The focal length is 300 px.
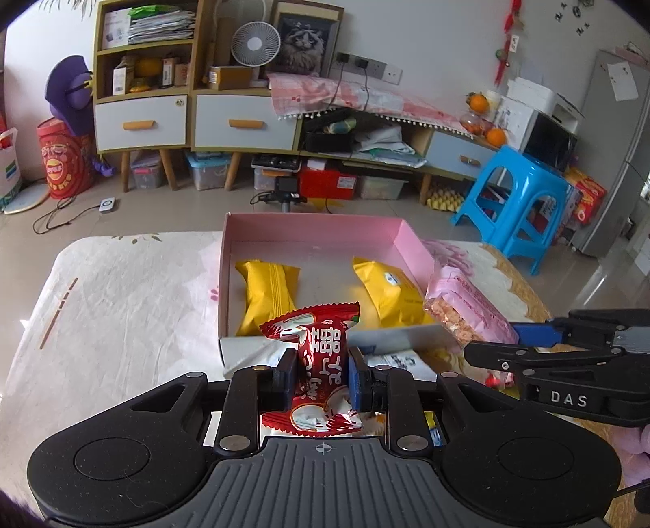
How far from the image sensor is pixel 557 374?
0.12m

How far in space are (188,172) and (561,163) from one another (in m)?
1.88

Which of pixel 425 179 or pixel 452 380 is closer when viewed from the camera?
pixel 452 380

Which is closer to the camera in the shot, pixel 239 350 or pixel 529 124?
pixel 239 350

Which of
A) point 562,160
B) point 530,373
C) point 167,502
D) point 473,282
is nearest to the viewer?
point 167,502

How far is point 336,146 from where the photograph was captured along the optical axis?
104.8cm

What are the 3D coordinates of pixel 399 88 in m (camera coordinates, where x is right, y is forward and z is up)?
(0.343, 1.163, 0.887)

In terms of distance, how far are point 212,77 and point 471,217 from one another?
3.745 feet

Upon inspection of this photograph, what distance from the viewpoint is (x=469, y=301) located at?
0.18m

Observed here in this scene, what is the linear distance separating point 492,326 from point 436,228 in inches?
44.91

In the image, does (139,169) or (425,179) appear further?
(425,179)

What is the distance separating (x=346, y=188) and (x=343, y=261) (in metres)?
0.87

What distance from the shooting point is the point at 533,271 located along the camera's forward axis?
113.0 cm

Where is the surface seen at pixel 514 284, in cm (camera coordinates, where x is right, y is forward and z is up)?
(32.9, 45.4, -0.5)

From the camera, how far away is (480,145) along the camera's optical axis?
113.0 cm

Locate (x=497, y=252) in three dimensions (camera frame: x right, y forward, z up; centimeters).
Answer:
(33.8, 52.7, 5.8)

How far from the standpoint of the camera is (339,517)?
0.130 ft

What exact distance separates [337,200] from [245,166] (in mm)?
402

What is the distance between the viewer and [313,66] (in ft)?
3.35

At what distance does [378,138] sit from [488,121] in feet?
2.27

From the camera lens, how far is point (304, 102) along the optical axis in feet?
2.98

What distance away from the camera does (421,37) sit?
3.227 ft

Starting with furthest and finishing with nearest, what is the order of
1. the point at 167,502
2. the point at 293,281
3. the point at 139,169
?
the point at 139,169 → the point at 293,281 → the point at 167,502
